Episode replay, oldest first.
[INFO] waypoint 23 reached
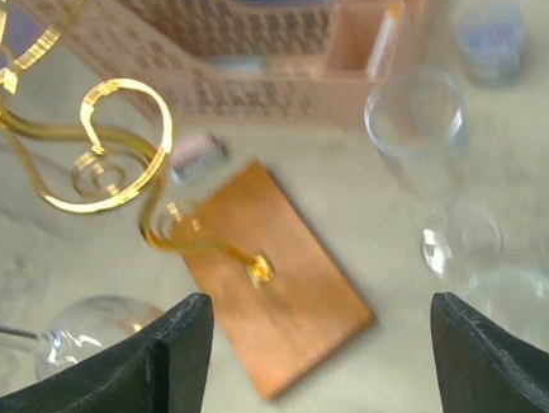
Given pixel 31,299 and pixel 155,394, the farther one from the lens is pixel 31,299.
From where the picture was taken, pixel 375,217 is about 51.4 centimeters away.
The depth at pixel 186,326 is 11.9 centimeters.
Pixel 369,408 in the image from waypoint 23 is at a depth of 44.5 centimeters.
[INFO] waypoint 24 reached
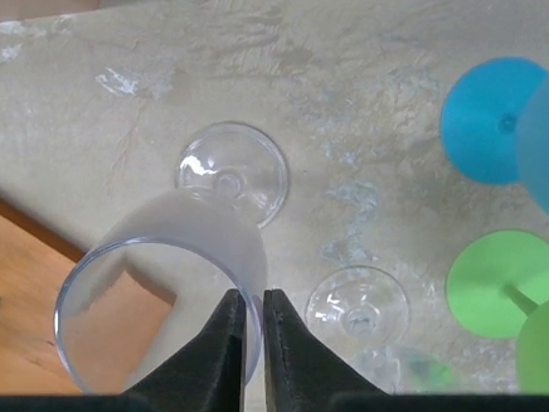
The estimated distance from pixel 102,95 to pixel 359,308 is 21.1 centimeters.
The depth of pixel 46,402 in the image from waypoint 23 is 7.9 centimeters.
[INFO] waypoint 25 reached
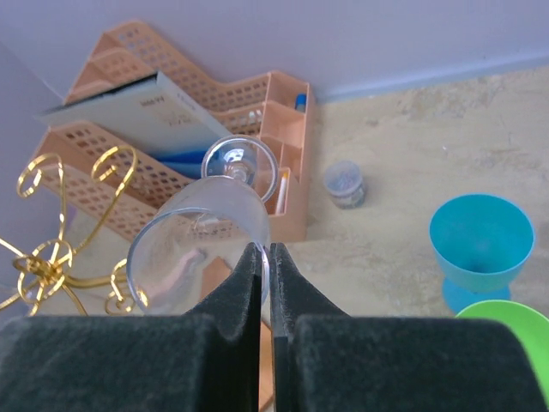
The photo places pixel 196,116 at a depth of 49.4 centimeters.
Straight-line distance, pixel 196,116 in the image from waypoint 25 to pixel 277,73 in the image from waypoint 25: 28.5 centimeters.
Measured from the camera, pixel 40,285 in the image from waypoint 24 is 33.4 centimeters away.
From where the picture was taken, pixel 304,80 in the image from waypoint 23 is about 50.9 centimeters away.
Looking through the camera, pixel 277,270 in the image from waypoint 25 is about 10.9 centimeters away.
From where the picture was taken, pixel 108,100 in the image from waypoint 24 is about 33.2 centimeters away.
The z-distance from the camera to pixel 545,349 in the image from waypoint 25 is 29.4 centimeters.
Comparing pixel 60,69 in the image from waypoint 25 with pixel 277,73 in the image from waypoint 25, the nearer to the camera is pixel 277,73 in the image from waypoint 25.
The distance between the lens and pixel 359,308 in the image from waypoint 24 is 36.0 centimeters.
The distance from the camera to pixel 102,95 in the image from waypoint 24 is 33.2 centimeters.
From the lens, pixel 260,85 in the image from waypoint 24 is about 33.2 centimeters away.
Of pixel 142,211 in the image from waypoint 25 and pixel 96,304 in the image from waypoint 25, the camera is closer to pixel 142,211 in the image from waypoint 25.
